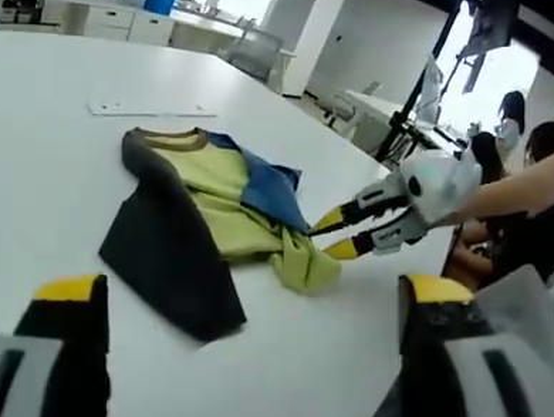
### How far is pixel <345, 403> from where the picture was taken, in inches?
9.4 in.

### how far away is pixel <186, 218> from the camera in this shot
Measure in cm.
30.5 cm.

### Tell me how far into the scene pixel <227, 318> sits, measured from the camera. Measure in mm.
261 mm.

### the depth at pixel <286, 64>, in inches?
152.1 in.

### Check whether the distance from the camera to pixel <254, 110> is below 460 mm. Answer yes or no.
No.

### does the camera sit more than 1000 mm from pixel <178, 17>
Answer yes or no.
Yes.

